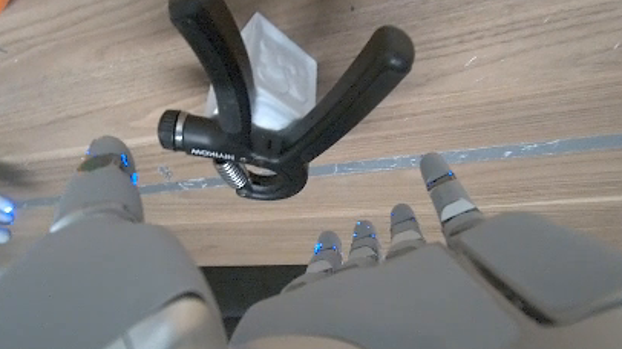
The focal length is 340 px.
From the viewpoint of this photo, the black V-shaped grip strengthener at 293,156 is 19.8 cm away.
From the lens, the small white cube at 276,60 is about 20.3 cm away.
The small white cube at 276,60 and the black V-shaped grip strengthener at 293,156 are 5.4 cm apart.
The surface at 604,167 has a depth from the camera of 31.7 cm.
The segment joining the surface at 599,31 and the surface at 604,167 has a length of 15.4 cm.
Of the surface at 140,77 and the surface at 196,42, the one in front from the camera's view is the surface at 196,42.
